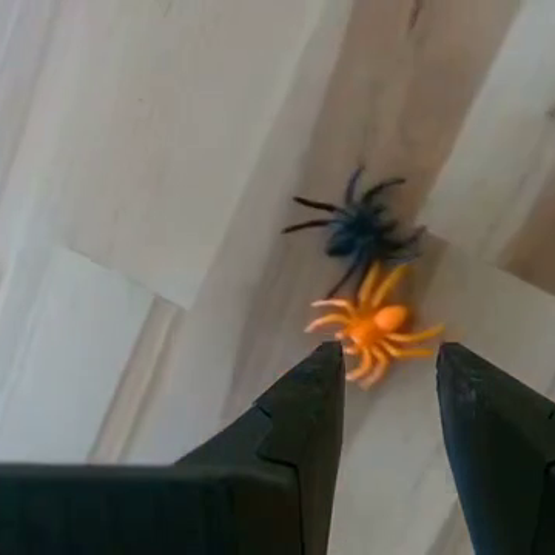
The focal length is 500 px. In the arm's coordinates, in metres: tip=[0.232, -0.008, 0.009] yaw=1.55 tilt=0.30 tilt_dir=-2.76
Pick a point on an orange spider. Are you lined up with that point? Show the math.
Orange spider: pixel (372, 321)
Where the gripper would land: (399, 349)
Offset right in the picture ≈ -0.007 m
Offset up in the picture ≈ 0.007 m
Picture right, in the arm's axes = (cos(yaw), sin(yaw)) = (cos(1.55), sin(1.55)) = (0.021, 1.000)
Picture up, in the arm's axes = (-sin(yaw), cos(yaw)) = (-1.000, 0.021)
Move = offset right × picture right + offset up × picture up = -0.007 × (0.021, 1.000) + 0.007 × (-1.000, 0.021) = (-0.007, -0.007) m
New position = tip + move = (0.232, -0.008) + (-0.007, -0.007) = (0.225, -0.015) m
Length of the move = √((-0.007)² + (-0.007)²) = 0.010 m
Lined up (within 0.02 m)? 0.010 < 0.02, so yes
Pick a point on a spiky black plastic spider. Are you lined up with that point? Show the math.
Spiky black plastic spider: pixel (363, 241)
Where the gripper would land: (399, 349)
Offset right in the picture ≈ -0.010 m
Offset up in the picture ≈ 0.028 m
Picture right, in the arm's axes = (cos(yaw), sin(yaw)) = (cos(1.55), sin(1.55)) = (0.021, 1.000)
Picture up, in the arm's axes = (-sin(yaw), cos(yaw)) = (-1.000, 0.021)
Move = offset right × picture right + offset up × picture up = -0.010 × (0.021, 1.000) + 0.028 × (-1.000, 0.021) = (-0.028, -0.009) m
New position = tip + move = (0.232, -0.008) + (-0.028, -0.009) = (0.204, -0.017) m
Length of the move = √((-0.028)² + (-0.009)²) = 0.029 m
Lined up (within 0.02 m)? 0.029 ≥ 0.02, so no
